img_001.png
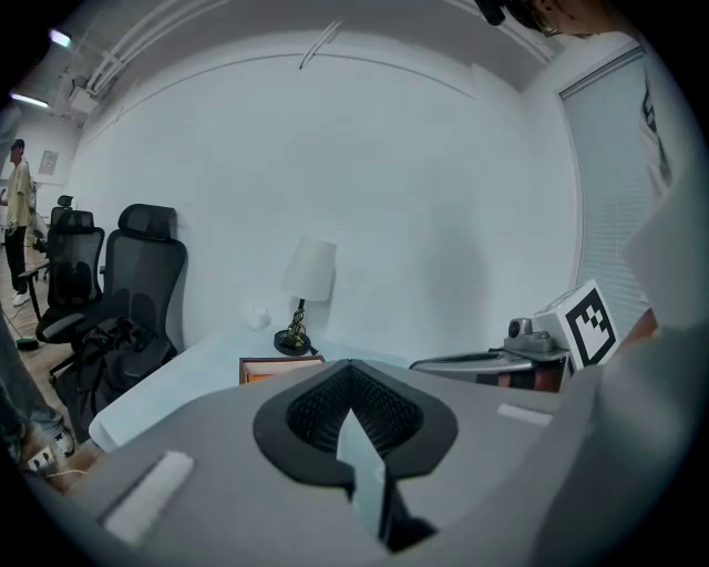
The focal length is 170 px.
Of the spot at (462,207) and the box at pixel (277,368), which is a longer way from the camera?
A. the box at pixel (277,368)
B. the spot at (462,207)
B. the spot at (462,207)
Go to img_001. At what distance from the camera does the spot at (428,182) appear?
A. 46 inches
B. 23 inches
B. 23 inches
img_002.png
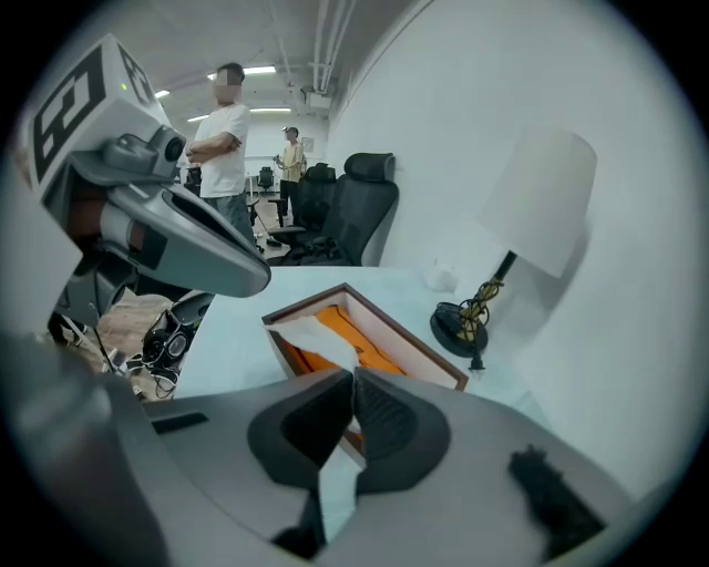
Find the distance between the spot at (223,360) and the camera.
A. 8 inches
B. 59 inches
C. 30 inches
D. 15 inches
A. 8 inches
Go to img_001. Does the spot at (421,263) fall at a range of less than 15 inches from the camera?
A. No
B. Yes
A. No
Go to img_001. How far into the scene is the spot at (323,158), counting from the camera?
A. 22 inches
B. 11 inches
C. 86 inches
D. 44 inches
A. 22 inches
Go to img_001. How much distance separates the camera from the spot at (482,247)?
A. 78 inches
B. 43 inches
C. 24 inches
C. 24 inches
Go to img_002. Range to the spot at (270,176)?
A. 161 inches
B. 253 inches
A. 161 inches
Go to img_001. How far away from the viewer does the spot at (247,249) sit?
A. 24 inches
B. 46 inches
A. 24 inches
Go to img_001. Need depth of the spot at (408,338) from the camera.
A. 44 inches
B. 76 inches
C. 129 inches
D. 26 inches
D. 26 inches
